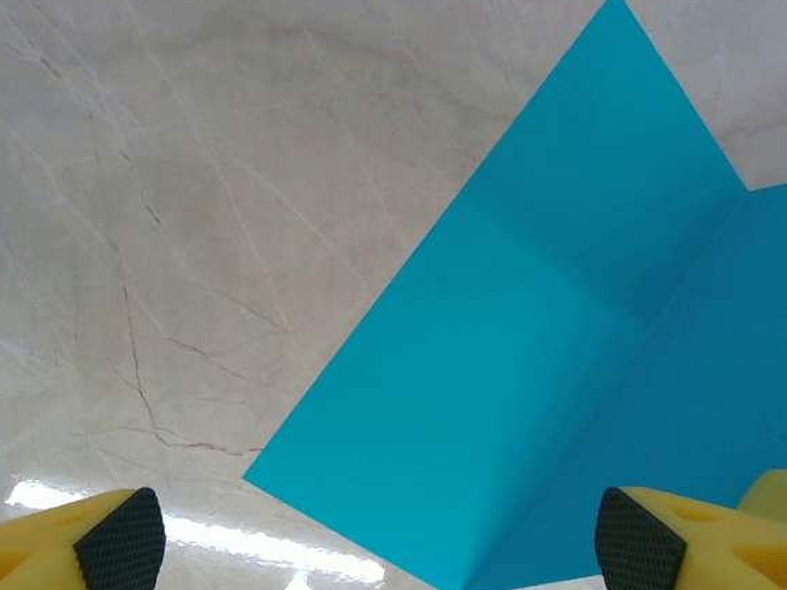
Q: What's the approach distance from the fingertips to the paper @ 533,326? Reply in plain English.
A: Along the tool axis, the paper @ 533,326 sits beyond the tool tip by 3.9 inches.
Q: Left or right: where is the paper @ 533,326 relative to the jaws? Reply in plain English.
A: With the gripper as reference, the paper @ 533,326 sits to the right.
